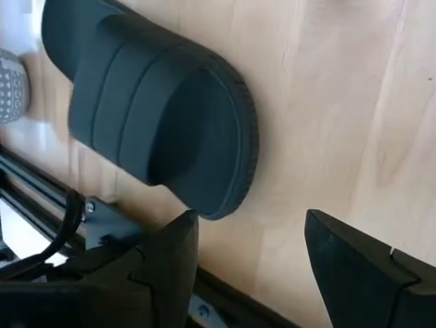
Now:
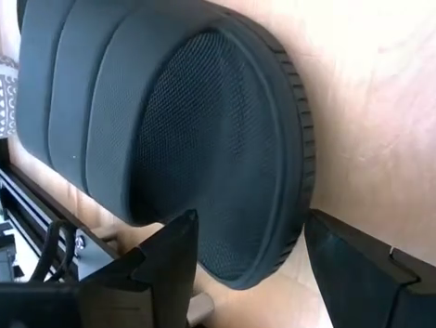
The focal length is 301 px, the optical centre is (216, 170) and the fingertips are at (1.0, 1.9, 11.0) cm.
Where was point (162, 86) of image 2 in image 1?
[173, 103]
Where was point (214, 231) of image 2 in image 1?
[200, 188]
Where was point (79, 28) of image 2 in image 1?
[124, 62]
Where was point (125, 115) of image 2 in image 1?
[151, 119]
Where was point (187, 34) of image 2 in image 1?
[190, 73]
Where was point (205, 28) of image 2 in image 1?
[200, 68]
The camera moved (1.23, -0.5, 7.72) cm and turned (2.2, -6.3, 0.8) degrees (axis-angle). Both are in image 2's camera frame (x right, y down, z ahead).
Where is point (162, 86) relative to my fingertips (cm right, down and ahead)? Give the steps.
Same point in image 1: (173, 103)
Lens distortion: small
Without the rotation = (173, 103) rotated by (-2.2, 6.3, -0.8) degrees = (206, 116)
Shift in x = 206 - 162 = 44 px
Pixels from centre = 206 - 216 = -10 px
Depth = (focal length · move right - pixels from centre · move ahead) / shift = (301 · 1.23 - (-10) · 7.72) / 44 = (370.23 - (-77.2)) / 44 = 447.43 / 44 = 10.2 cm
Right of the camera = (x - centre x) · depth / focal length = (162 - 216) · 10.2 / 301 = -1.8 cm
Down from the camera = (y - centre y) · depth / focal length = (86 - 170) · 10.2 / 301 = -2.8 cm
From the fingertips = (right, down, depth) - fingertips = (-1.8, -2.8, 10.2) - (1.0, 1.9, 11.0) = (-2.8, -4.7, -0.8) cm
Between the fingers? no
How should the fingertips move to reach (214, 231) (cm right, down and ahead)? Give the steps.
Same point in image 1: (200, 188)
Lens distortion: small
Without the rotation = (200, 188) rotated by (-2.2, 6.3, -0.8) degrees = (233, 200)
Shift in y = 200 - 231 = -31 px
Pixels from centre = 200 - 170 = 30 px
Depth = (focal length · move down - pixels from centre · move ahead) / shift = (301 · (-0.5) - 30 · 7.72) / (-31) = (-150.5 - 231.6) / (-31) = -382.1 / (-31) = 12.3 cm
Right of the camera = (x - centre x) · depth / focal length = (214 - 216) · 12.3 / 301 = -0.1 cm
Down from the camera = (y - centre y) · depth / focal length = (231 - 170) · 12.3 / 301 = 2.5 cm
From the fingertips = (right, down, depth) - fingertips = (-0.1, 2.5, 12.3) - (1.0, 1.9, 11.0) = (-1.1, 0.6, 1.3) cm
Between the fingers? maybe
